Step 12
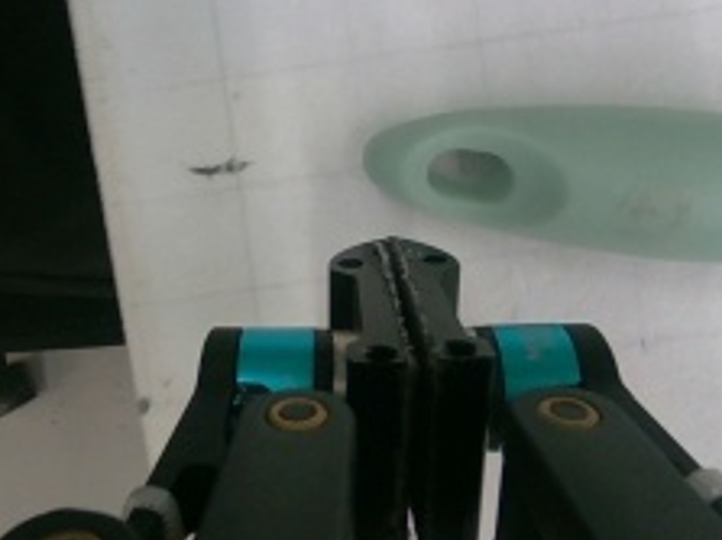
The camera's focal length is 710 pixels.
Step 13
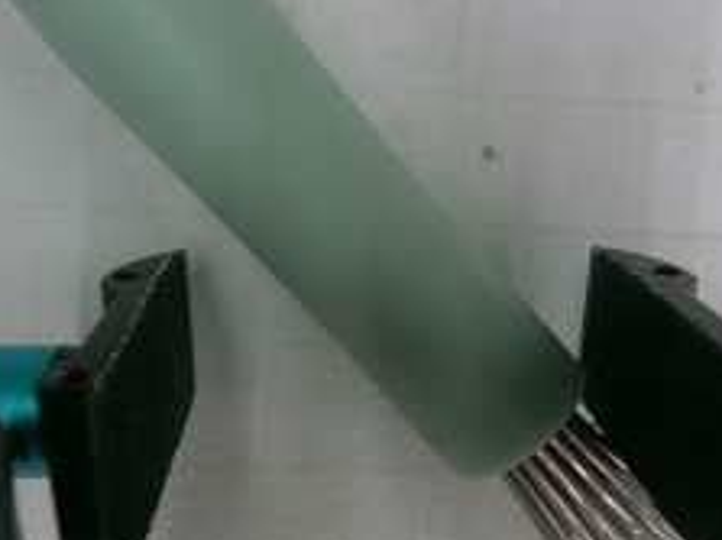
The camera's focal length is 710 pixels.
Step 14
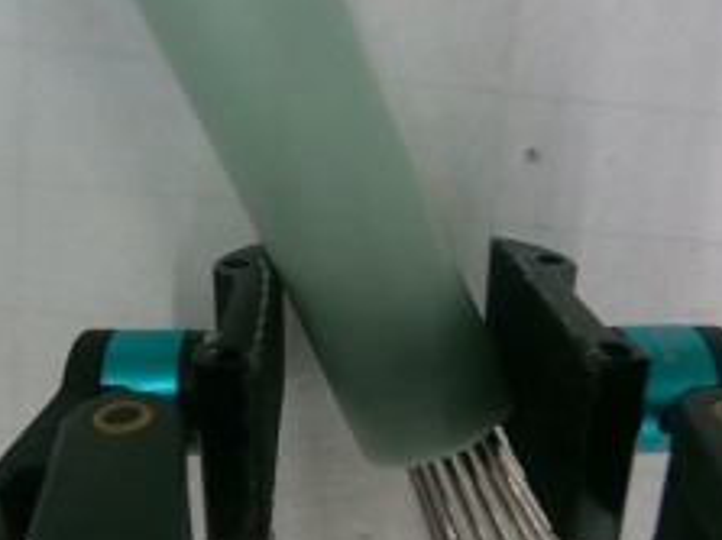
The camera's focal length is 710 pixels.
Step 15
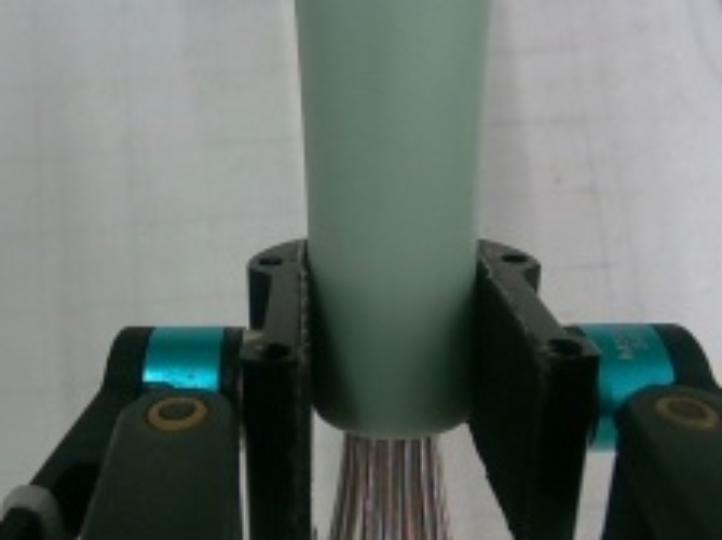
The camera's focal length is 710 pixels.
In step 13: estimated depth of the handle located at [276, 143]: 8.9 cm
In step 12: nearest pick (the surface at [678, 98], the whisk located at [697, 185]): The whisk located at [697, 185]
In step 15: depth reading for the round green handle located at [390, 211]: 8.7 cm
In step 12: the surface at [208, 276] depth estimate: 13.5 cm
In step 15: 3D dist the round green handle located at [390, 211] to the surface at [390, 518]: 4.2 cm
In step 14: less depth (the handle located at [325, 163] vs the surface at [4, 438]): The handle located at [325, 163]
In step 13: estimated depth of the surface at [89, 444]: 6.0 cm
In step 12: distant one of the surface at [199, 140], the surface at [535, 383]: The surface at [199, 140]
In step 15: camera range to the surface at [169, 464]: 6.1 cm
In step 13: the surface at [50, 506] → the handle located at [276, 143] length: 5.8 cm
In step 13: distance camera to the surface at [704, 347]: 7.3 cm
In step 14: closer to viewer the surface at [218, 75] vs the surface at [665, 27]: The surface at [218, 75]
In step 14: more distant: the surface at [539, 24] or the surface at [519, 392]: The surface at [539, 24]
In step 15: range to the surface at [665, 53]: 19.3 cm
